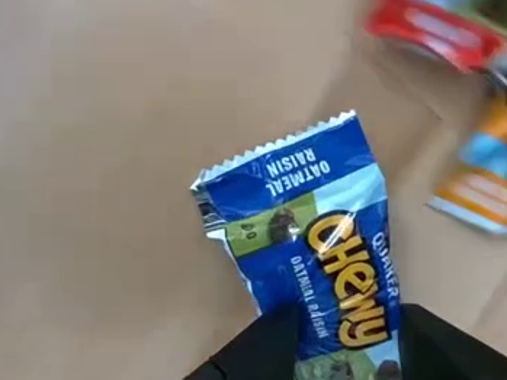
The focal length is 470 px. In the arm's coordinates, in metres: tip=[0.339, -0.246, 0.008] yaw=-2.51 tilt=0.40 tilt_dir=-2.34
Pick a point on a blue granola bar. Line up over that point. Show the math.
Blue granola bar: pixel (305, 229)
Going straight down, the gripper lands at: (353, 328)
Gap right in the picture ≈ -0.013 m
Gap up in the picture ≈ 0.025 m
Picture right, in the arm's axes = (cos(yaw), sin(yaw)) = (cos(-2.51), sin(-2.51)) = (-0.807, -0.590)
Picture up, in the arm's axes = (-sin(yaw), cos(yaw)) = (0.590, -0.807)
Move = gap right × picture right + gap up × picture up = -0.013 × (-0.807, -0.590) + 0.025 × (0.590, -0.807) = (0.025, -0.013) m
New position = tip + move = (0.339, -0.246) + (0.025, -0.013) = (0.364, -0.259) m
Distance to move = √(0.025² + (-0.013)²) = 0.028 m
Lined up to begin with (within 0.02 m)? 0.028 ≥ 0.02, so no
